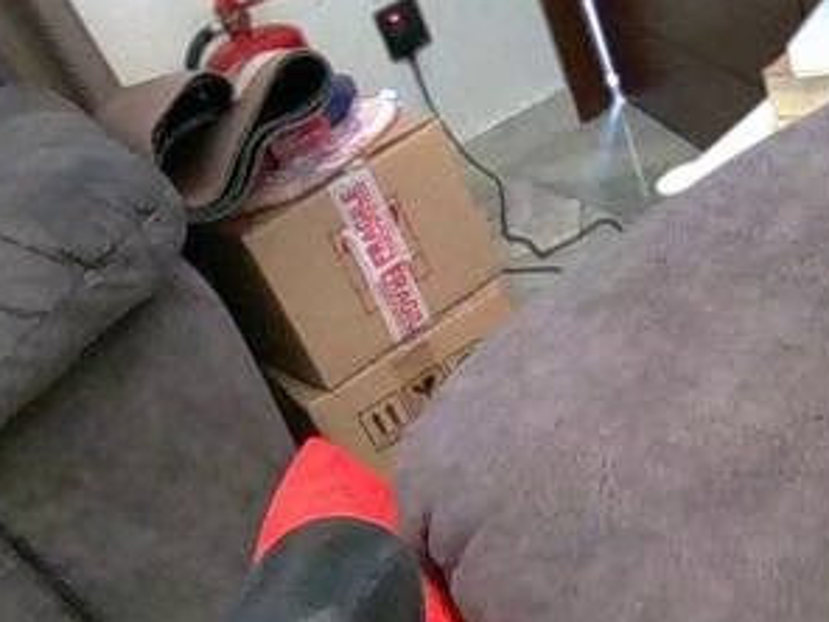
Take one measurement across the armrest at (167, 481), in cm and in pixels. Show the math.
True span ≈ 21.2 cm
Edge pixels: (56, 586), (264, 391)
Span in the image = √((264 − 56)² + (586 − 391)²) = 285 px
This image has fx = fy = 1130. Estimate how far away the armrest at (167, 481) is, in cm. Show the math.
Depth = focal length × true span ÷ span in the image = 1130 × 21.2 ÷ 285 = 84.1 cm
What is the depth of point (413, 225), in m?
1.058
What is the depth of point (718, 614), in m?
0.282
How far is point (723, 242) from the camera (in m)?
0.356
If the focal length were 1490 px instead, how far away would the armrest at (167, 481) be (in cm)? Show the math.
Depth = focal length × true span ÷ span in the image = 1490 × 21.2 ÷ 285 = 110.8 cm
